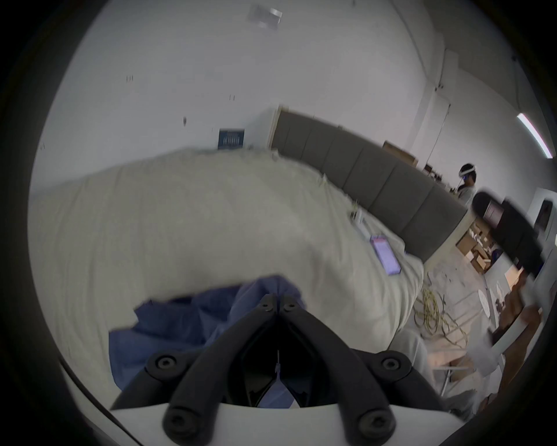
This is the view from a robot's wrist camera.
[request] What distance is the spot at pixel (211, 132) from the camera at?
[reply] 847 millimetres.
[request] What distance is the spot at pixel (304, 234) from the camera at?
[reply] 465 millimetres.
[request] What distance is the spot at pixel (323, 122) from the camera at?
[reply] 697 millimetres.
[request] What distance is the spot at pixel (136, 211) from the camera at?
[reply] 353 millimetres.
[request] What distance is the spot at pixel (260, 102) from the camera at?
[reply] 886 millimetres.
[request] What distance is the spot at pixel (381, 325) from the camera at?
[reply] 301 millimetres.
